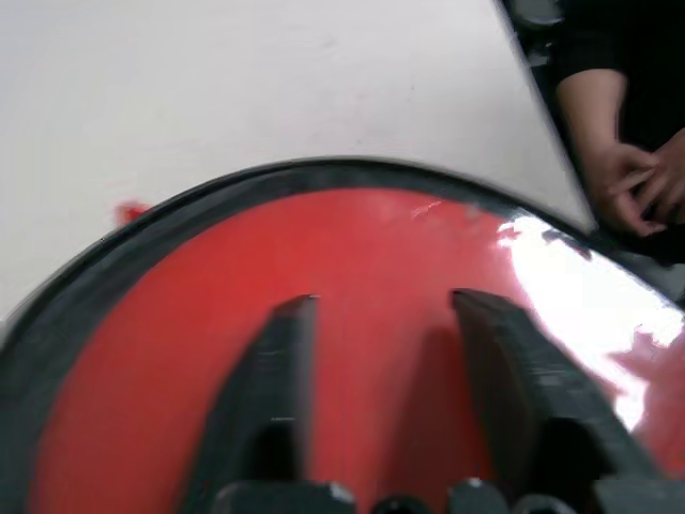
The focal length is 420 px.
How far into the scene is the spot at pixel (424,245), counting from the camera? 14.7 cm
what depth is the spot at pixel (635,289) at 14.1 cm
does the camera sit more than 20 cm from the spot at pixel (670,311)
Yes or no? No
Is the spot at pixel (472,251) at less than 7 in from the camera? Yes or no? Yes
